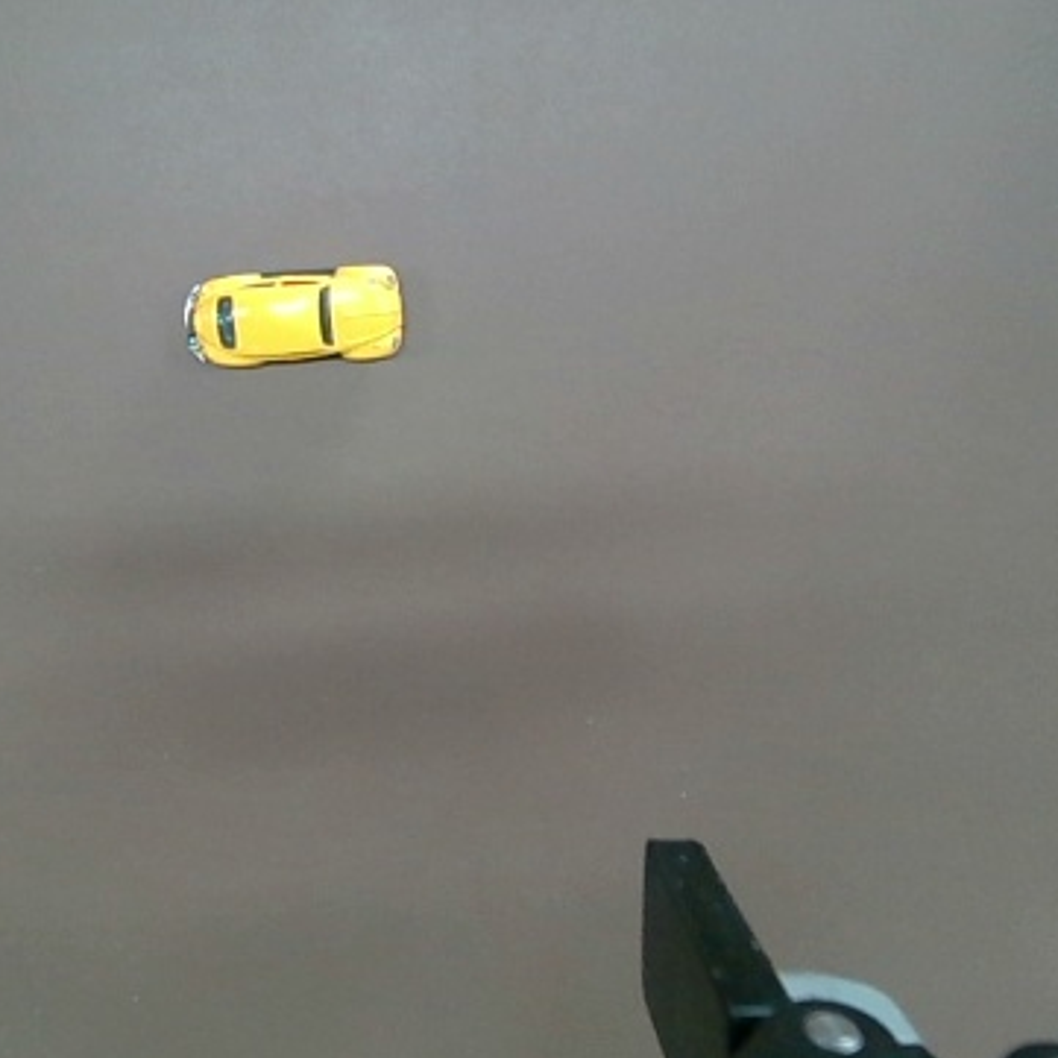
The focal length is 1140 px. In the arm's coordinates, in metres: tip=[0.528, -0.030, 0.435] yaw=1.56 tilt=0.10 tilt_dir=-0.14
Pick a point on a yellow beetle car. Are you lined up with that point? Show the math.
Yellow beetle car: pixel (268, 315)
Where the gripper would land: (375, 391)
Gap right in the picture ~ -0.052 m
Gap up in the picture ~ 0.044 m
Picture right, in the arm's axes = (cos(yaw), sin(yaw)) = (cos(1.56), sin(1.56)) = (0.011, 1.000)
Picture up, in the arm's axes = (-sin(yaw), cos(yaw)) = (-1.000, 0.011)
Move = gap right * picture right + gap up * picture up = -0.052 * (0.011, 1.000) + 0.044 * (-1.000, 0.011) = (-0.045, -0.052) m
New position = tip + move = (0.528, -0.030) + (-0.045, -0.052) = (0.483, -0.082) m
Length of the move = sqrt((-0.045)**2 + (-0.052)**2) = 0.069 m
Lined up (within 0.02 m)? 0.069 >= 0.02, so no
